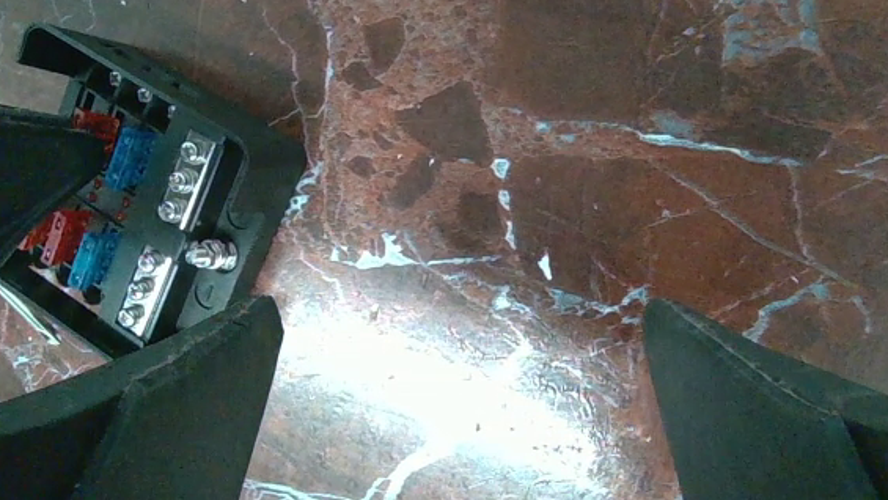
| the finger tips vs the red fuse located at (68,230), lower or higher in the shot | lower |
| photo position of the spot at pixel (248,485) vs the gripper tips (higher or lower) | lower |
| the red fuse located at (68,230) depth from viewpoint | 7.8 in |
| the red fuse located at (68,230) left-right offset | 4.8 in to the left |
